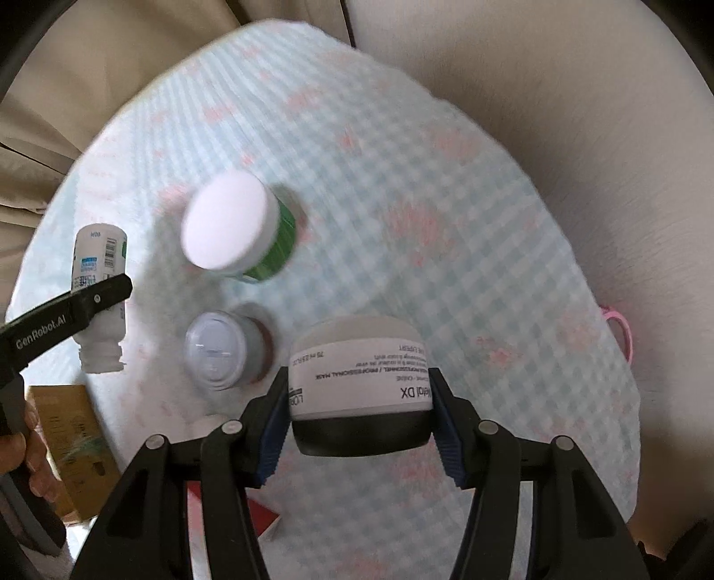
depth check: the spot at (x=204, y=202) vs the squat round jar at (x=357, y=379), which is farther the spot at (x=204, y=202)
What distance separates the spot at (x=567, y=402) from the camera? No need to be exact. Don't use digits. fifteen centimetres
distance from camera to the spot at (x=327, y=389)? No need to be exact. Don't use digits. nine centimetres
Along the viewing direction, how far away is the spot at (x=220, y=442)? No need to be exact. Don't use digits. seven centimetres
